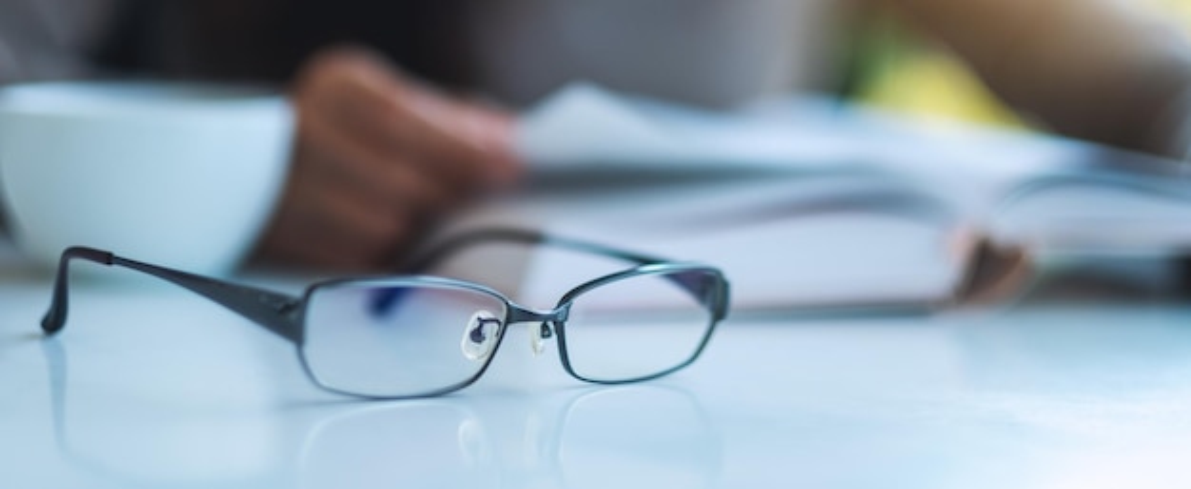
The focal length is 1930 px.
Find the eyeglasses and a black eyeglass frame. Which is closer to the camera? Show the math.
Eyeglasses: pixel (465, 316), depth ≈ 59.0 cm
Black eyeglass frame: pixel (293, 309), depth ≈ 50.6 cm
Depths: 50.6 < 59.0
Closer: black eyeglass frame
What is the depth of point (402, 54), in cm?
86.3
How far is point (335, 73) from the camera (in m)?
0.679
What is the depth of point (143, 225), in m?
0.607
